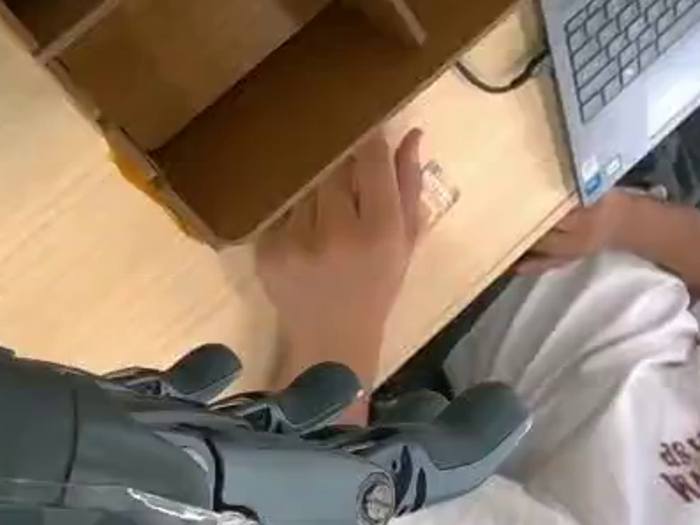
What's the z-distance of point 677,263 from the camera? 86.6 cm
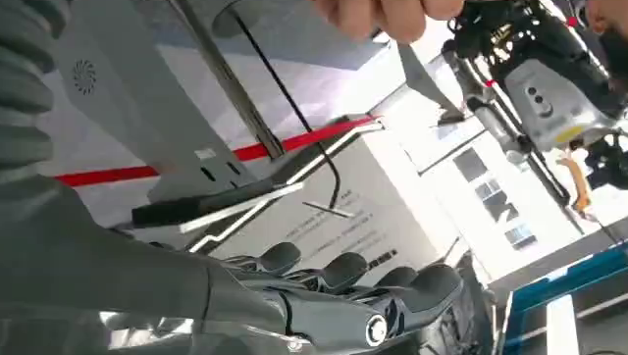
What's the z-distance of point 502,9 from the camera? 161.9 cm
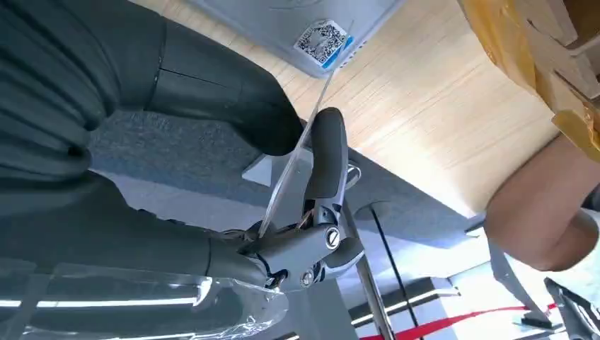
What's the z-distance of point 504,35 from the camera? 14.1 cm
